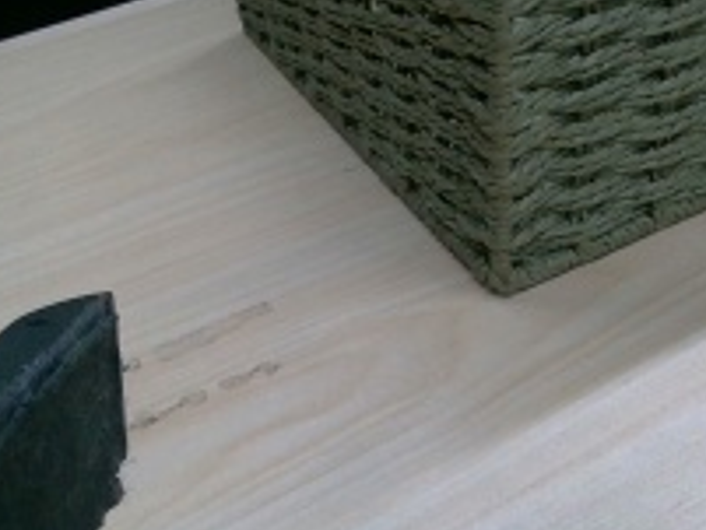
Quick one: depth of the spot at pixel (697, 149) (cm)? 24.2cm
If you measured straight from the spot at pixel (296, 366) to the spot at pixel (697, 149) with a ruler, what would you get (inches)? 5.7in
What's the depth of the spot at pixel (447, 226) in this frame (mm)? 255mm
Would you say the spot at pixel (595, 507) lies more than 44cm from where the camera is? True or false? False
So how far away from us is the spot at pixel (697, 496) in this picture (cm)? 18.2cm
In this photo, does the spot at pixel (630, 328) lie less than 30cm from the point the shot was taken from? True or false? True
